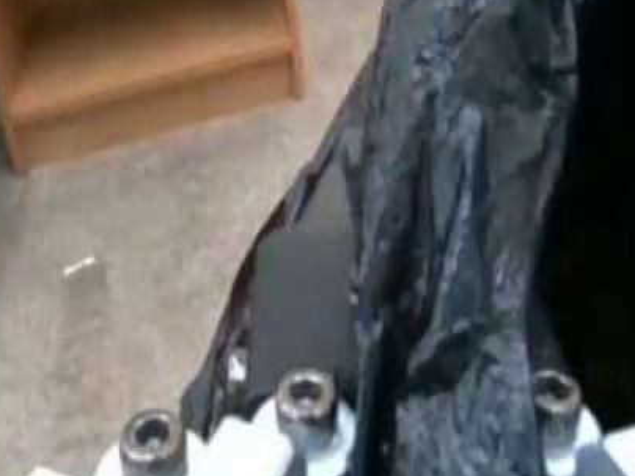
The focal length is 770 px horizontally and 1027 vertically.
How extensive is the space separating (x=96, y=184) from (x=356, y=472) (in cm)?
94.3

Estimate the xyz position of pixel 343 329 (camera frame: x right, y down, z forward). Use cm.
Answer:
(0.4, 1.0, 11.2)

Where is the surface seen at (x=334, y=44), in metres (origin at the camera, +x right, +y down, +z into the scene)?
(0.023, -0.223, 1.183)

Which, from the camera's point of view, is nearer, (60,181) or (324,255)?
(324,255)

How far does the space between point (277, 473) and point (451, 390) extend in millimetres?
22

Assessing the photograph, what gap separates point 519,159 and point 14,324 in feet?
2.649

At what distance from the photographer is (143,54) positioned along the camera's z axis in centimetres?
107.5

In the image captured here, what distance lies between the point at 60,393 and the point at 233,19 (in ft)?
1.718

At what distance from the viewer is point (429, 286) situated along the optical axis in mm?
99

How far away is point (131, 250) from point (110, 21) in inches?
15.03

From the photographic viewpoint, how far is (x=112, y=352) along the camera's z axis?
782 millimetres

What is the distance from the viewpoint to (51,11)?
120.7cm

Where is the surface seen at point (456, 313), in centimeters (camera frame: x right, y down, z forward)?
(1.7, 0.7, 9.6)

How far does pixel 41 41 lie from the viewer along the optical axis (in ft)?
3.748

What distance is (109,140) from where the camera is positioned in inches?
41.51

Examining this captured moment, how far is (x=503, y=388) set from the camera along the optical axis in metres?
0.092

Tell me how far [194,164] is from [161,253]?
14.8 cm

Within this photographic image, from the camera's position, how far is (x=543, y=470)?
8.9 cm

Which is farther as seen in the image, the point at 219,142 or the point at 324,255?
the point at 219,142

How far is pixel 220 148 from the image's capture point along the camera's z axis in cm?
101.8
